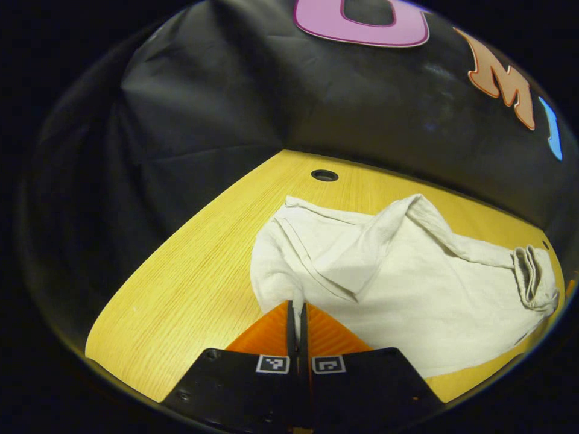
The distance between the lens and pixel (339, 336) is 0.087 m.
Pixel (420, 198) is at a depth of 0.243 m.
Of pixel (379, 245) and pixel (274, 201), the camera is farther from pixel (274, 201).
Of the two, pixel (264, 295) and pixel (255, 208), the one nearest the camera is pixel (264, 295).
